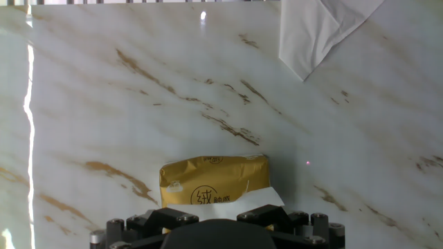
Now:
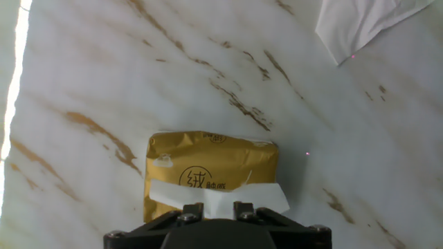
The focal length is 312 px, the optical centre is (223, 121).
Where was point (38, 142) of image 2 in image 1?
[65, 193]
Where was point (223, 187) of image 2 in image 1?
[228, 198]
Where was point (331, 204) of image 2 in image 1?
[323, 197]
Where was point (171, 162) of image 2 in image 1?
[181, 187]
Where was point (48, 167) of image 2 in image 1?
[76, 212]
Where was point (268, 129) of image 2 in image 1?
[257, 144]
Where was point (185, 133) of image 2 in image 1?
[188, 161]
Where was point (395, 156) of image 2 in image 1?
[368, 146]
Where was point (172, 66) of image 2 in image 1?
[167, 107]
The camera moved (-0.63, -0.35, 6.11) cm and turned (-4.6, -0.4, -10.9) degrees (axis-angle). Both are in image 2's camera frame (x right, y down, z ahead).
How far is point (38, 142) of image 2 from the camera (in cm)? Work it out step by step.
Same point in image 1: (65, 193)
Lens distortion: small
Corrected for the turn = (65, 193) rotated by (4.6, 0.4, 10.9) degrees = (61, 137)
Disparity in x = 61 - 38 = 23 px
Pixels from centre = 61 - 223 = -162 px
Depth = (focal length · move right - pixels from centre · move ahead) / disparity = (312 · (-0.63) - (-162) · 6.11) / 23 = (-196.56 - (-989.82)) / 23 = 793.26 / 23 = 34.5 cm
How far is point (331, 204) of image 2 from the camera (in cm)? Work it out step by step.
Same point in image 1: (323, 197)
Lens distortion: small
Corrected for the turn = (323, 197) rotated by (4.6, 0.4, 10.9) degrees = (310, 189)
Disparity in x = 310 - 331 = -21 px
Pixels from centre = 310 - 223 = 87 px
Depth = (focal length · move right - pixels from centre · move ahead) / disparity = (312 · (-0.63) - 87 · 6.11) / (-21) = (-196.56 - 531.57) / (-21) = -728.13 / (-21) = 34.7 cm
